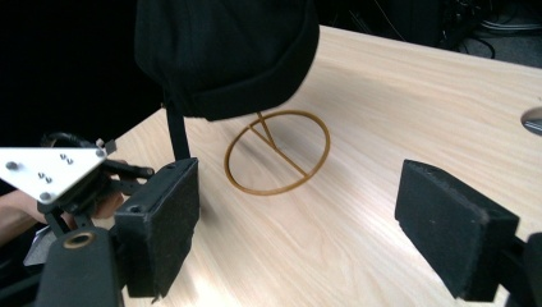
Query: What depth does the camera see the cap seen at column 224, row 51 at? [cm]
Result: 21.0 cm, roughly.
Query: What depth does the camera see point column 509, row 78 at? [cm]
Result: 35.6 cm, roughly.
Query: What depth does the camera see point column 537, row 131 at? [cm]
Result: 30.6 cm, roughly.
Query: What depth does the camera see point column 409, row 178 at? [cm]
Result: 9.2 cm, roughly.
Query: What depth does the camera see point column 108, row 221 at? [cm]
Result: 39.5 cm, roughly.
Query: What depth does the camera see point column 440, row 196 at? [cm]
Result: 7.8 cm, roughly.
